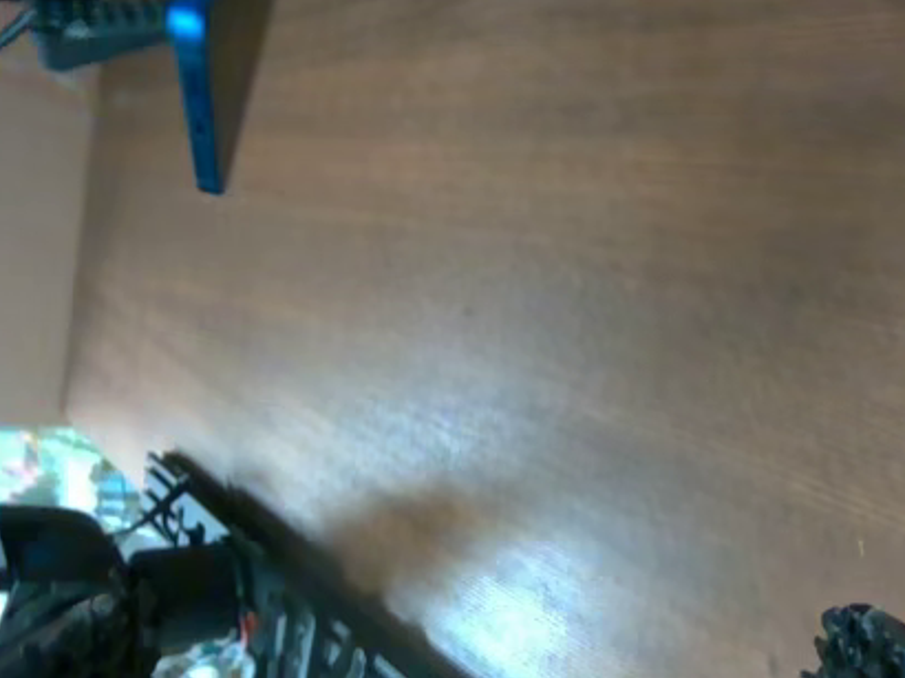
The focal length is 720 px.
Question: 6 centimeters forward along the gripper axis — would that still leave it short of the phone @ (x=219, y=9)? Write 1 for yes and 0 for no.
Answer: 1

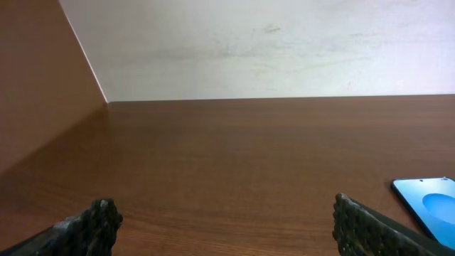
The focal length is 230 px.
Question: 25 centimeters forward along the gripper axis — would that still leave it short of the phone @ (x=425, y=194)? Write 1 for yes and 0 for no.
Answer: 0

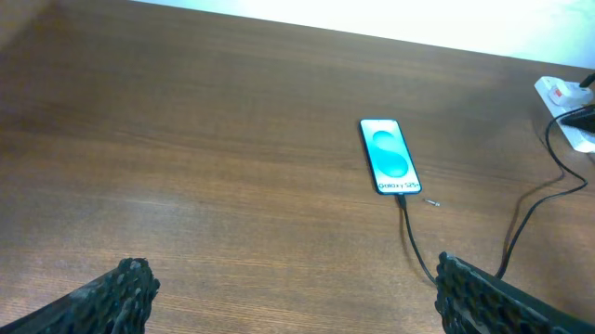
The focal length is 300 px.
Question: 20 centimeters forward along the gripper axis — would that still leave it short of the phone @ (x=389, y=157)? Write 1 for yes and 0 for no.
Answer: 1

